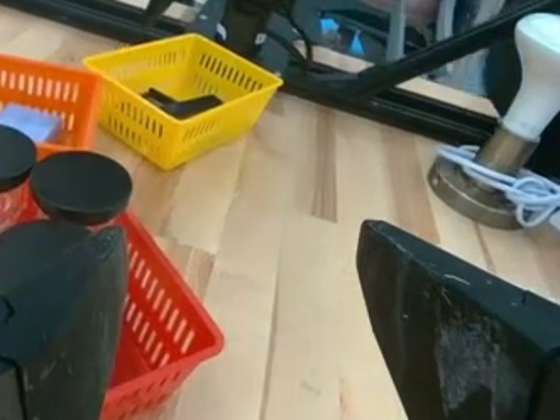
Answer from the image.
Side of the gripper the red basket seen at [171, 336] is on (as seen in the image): left
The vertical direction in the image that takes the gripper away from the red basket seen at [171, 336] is up.
